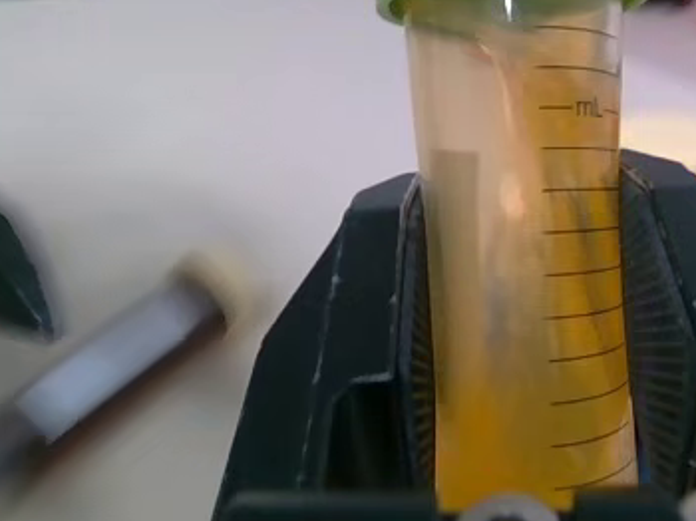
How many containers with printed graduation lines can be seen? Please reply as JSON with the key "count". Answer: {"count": 1}
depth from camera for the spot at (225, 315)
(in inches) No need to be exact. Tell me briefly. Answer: Its depth is about 12 inches.
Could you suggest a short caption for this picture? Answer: Gripper holding a graduated plastic tube
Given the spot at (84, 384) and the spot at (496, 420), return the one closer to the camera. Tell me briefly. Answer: The spot at (496, 420), I think.
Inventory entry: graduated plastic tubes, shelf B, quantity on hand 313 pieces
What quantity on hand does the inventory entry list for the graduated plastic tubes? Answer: The entry lists 313 pieces on hand.
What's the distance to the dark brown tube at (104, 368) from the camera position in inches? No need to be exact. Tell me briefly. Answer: Estimated at 10 inches.
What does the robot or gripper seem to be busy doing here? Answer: Gripping and moving a plastic tube
